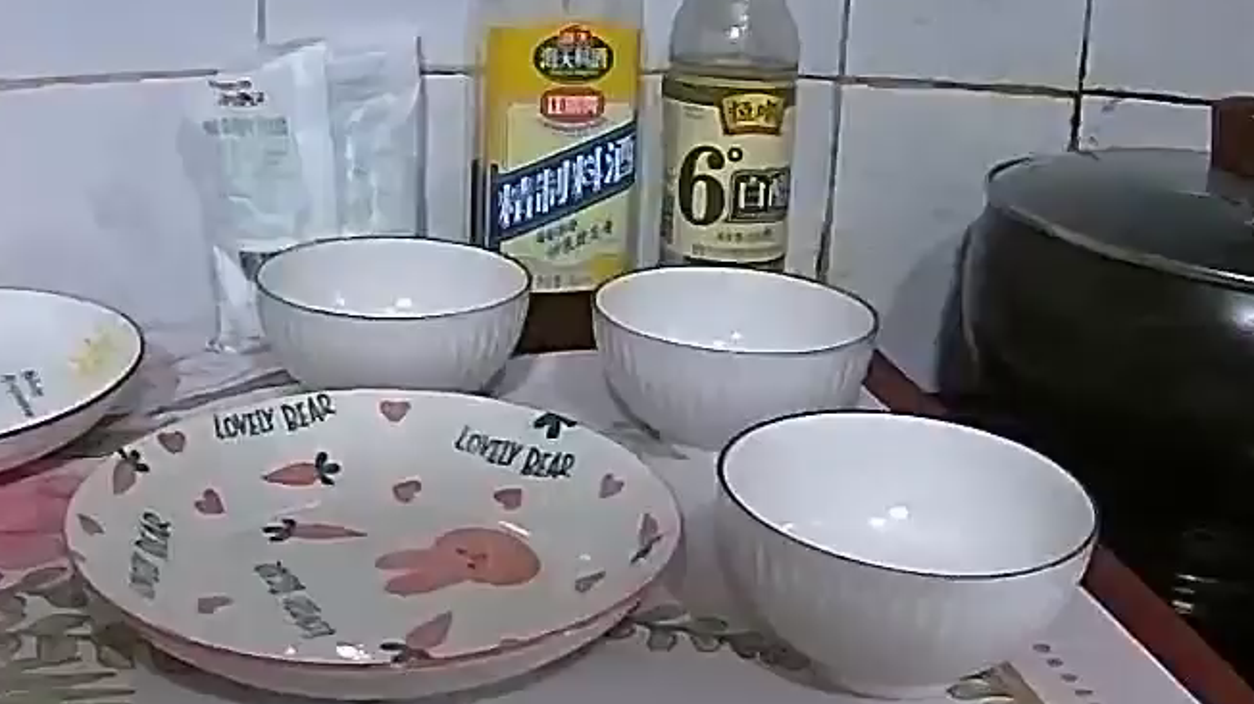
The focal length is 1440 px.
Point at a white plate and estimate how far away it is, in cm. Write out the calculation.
Position in the image: (299, 545)
Edge pixels: (67, 528), (671, 559)
Span in the image = √((671 - 67)² + (559 - 528)²) = 605 px
Real span ≈ 20.0 cm
Depth = focal length · real span / span in the image = 1440 · 20.0 / 605 = 47.6 cm
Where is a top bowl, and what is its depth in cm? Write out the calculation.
Position in the image: (416, 345)
Edge pixels: (259, 308), (525, 316)
Span in the image = √((525 - 259)² + (316 - 308)²) = 266 px
Real span ≈ 11.2 cm
Depth = focal length · real span / span in the image = 1440 · 11.2 / 266 = 60.6 cm
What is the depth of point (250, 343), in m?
0.710
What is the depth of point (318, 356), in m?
0.599
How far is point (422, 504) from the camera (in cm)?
53.9
